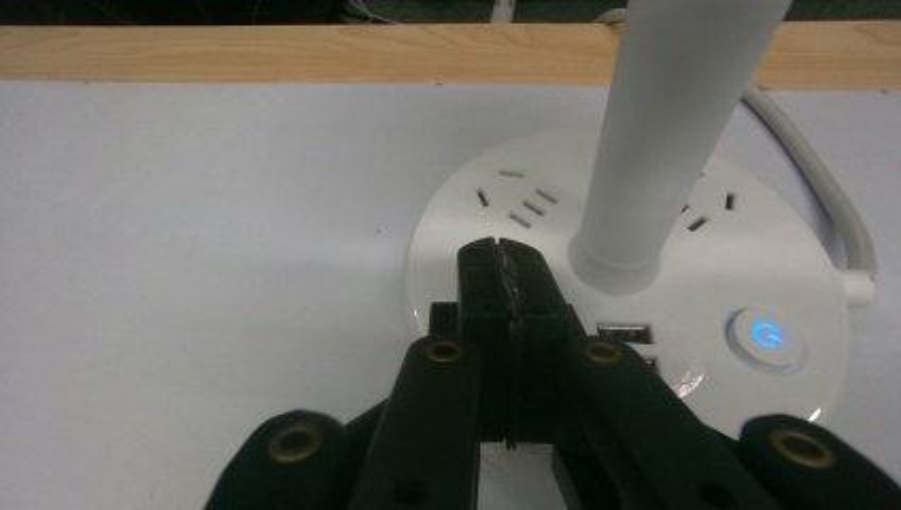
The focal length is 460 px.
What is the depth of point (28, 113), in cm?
24.1
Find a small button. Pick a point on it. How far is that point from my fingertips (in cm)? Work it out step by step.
Where the fingertips would meet: pixel (486, 281), depth ≈ 11.2 cm
Small button: pixel (763, 336), depth ≈ 11.1 cm
Forward = object depth - fingertip depth = 11.1 - 11.2 = -0.1 cm
Right of the fingertips ≈ 6.7 cm
Down from the fingertips ≈ 1.3 cm
Straight-line distance = √(forward² + right² + down²) = √((-0.1)² + 6.7² + 1.3²) = 6.8 cm
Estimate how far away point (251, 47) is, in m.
0.30
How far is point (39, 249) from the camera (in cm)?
18.4
